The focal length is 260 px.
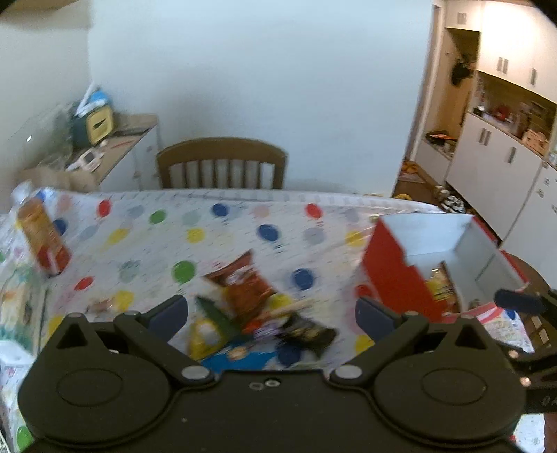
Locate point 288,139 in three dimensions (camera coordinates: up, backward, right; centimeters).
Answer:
(45.6, -114.3, 6.5)

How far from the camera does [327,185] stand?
1.323m

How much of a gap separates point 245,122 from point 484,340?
3.820ft

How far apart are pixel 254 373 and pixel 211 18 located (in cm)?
117.2

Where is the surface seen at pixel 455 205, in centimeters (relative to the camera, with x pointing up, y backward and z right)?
(30.1, -196.9, 168.9)

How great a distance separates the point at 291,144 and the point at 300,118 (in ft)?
0.438

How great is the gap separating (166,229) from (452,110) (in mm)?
3153

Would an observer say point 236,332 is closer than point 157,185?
Yes

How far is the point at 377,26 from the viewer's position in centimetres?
78.3

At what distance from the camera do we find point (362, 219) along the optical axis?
558 mm

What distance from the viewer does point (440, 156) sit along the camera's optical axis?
86.58 inches

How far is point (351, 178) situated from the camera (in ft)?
4.294

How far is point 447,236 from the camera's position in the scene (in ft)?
1.514

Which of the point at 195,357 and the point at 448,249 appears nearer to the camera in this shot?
the point at 195,357

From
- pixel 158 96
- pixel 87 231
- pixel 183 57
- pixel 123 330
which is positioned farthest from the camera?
pixel 158 96

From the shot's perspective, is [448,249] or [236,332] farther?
[448,249]

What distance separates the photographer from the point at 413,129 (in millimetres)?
2522

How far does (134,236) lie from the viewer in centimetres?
46.1

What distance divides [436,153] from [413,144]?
1.190 ft

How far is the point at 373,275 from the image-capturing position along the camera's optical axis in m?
0.412

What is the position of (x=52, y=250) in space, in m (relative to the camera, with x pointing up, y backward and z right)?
(-0.022, -0.337, -0.398)

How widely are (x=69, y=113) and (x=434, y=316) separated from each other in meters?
1.193

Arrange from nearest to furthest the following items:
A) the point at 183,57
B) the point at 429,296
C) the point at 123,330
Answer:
the point at 123,330, the point at 429,296, the point at 183,57
